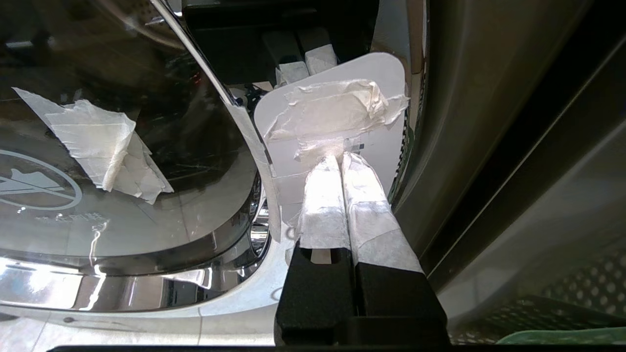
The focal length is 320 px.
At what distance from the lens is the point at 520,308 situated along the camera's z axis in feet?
1.212

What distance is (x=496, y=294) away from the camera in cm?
35.3

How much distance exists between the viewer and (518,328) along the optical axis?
0.372 m

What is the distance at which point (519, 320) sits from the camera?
378 mm

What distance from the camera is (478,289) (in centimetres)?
35.7
